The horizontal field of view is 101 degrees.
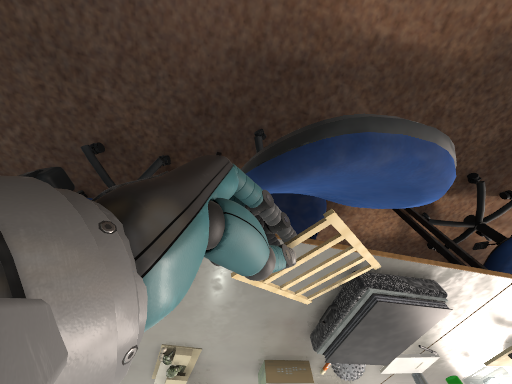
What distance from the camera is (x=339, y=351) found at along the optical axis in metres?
0.688

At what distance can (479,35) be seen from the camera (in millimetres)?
951

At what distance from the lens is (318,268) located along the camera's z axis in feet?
0.717

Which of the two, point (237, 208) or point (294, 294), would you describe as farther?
point (294, 294)

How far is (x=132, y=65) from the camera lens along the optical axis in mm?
925

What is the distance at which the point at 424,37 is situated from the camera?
3.089 feet

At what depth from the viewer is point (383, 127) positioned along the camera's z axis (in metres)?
0.261

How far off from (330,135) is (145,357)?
103.9 cm

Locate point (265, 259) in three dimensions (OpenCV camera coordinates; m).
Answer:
(0.005, 0.036, 0.112)

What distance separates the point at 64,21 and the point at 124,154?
55.9 centimetres

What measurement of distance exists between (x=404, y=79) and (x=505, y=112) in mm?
645

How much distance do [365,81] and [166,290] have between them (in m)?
1.238

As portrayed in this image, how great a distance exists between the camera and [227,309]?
0.692m

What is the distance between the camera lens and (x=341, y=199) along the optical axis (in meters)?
0.531

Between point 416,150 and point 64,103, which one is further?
point 64,103

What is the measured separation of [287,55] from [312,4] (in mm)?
197

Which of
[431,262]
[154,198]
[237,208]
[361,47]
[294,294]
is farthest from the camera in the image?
[361,47]

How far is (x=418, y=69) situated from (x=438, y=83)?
0.462 ft

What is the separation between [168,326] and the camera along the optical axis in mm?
720

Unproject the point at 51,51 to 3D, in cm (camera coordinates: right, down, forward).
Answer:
(-85.7, -58.9, 88.3)

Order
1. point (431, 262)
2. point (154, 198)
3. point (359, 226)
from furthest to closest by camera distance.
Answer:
point (359, 226) > point (431, 262) > point (154, 198)

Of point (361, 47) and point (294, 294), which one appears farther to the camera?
point (361, 47)

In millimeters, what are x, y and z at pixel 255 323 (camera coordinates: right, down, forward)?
(-2, 464, 744)
